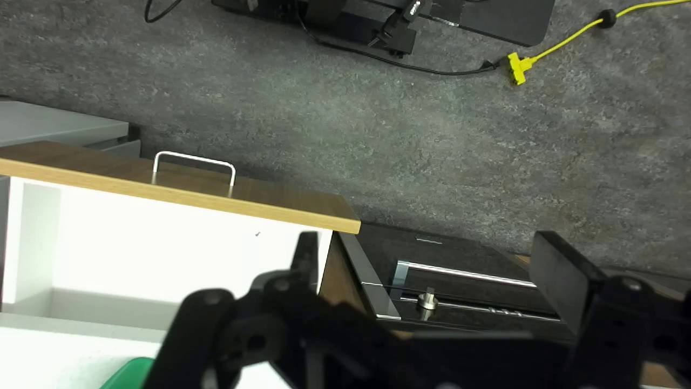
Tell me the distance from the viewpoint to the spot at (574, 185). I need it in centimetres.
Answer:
I'd estimate 153.2 centimetres.
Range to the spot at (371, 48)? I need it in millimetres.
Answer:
Looks like 1308 millimetres.
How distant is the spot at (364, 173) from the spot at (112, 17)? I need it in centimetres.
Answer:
Close to 89.5 centimetres.
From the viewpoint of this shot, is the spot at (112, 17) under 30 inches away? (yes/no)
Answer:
No.
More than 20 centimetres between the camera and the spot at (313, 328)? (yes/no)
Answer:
No.
